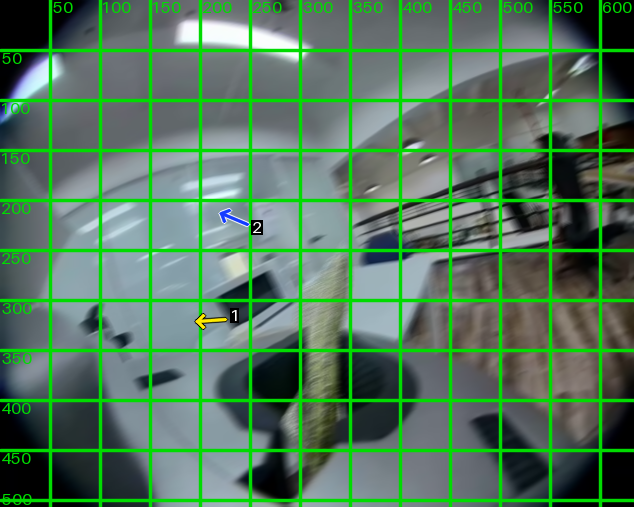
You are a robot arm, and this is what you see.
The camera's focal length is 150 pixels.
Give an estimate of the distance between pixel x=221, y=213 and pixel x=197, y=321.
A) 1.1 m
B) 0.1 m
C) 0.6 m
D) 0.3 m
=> A
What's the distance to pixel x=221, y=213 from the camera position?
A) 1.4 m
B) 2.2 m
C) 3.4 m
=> A
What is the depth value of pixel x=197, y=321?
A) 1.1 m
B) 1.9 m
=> A
